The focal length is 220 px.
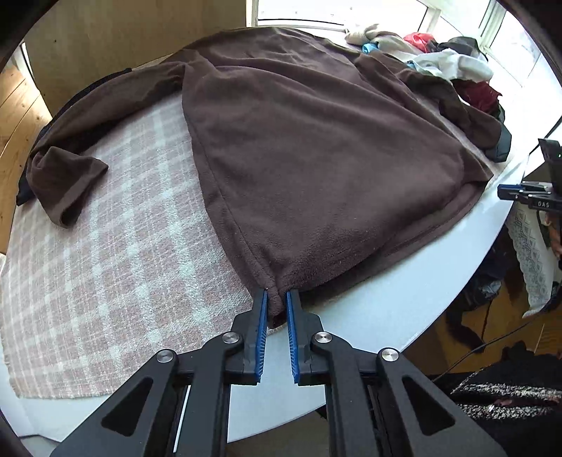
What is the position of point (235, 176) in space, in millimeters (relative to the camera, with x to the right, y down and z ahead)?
(-32, -47, 158)

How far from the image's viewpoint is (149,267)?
151 millimetres

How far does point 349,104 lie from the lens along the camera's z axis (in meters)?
0.21

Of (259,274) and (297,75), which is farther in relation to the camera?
(297,75)

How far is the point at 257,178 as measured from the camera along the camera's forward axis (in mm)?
158

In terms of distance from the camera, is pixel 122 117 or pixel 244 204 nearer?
pixel 244 204

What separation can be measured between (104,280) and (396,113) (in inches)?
14.62

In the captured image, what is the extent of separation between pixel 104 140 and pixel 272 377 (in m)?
0.33

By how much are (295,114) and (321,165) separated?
67 mm

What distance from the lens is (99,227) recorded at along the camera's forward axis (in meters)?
0.16

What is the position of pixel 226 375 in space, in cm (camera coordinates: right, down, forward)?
(-1.9, 4.9, 6.5)

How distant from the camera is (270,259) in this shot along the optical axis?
0.13 m

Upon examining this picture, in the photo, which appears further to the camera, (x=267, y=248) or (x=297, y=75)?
(x=297, y=75)

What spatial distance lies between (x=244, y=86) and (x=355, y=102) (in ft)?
0.44

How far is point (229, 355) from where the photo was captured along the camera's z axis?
0.07 meters

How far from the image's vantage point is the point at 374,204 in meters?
0.16

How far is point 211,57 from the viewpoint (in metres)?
0.23
